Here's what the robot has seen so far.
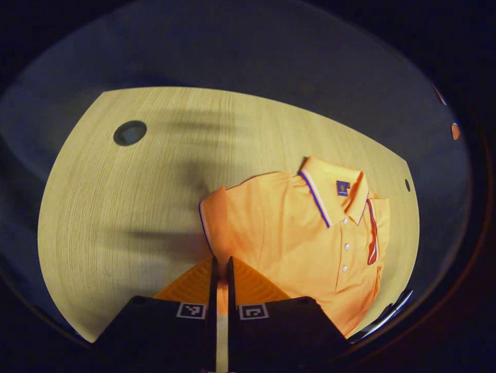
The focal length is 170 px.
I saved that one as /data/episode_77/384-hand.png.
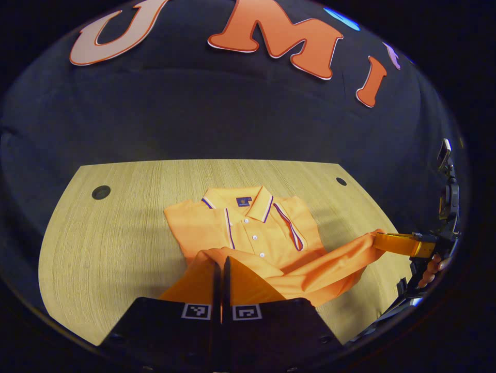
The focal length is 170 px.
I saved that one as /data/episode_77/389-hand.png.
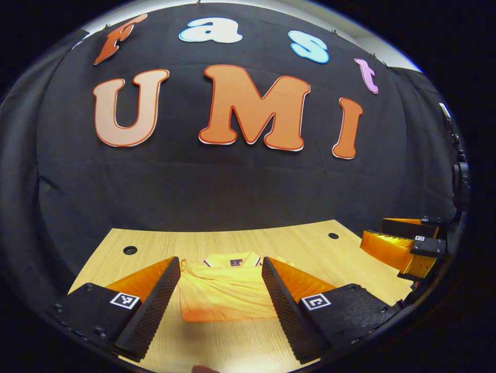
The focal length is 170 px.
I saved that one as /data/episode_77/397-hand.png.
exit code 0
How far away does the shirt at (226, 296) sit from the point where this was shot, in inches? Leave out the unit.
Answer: 13.8
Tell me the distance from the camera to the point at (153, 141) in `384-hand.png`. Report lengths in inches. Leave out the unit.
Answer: 8.1
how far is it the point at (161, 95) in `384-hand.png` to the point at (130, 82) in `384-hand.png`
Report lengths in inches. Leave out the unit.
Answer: 3.8
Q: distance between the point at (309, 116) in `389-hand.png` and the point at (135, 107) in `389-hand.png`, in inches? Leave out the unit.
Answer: 19.9
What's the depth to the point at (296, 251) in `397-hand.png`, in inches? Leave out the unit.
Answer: 23.1
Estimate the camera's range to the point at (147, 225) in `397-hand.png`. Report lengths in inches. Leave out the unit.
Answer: 22.3
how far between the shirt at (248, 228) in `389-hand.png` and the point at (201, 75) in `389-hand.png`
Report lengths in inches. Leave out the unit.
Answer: 16.2
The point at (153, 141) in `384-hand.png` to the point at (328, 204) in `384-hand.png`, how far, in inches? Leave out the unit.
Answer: 11.3
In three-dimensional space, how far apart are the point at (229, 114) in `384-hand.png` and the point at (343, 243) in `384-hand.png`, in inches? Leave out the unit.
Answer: 12.3
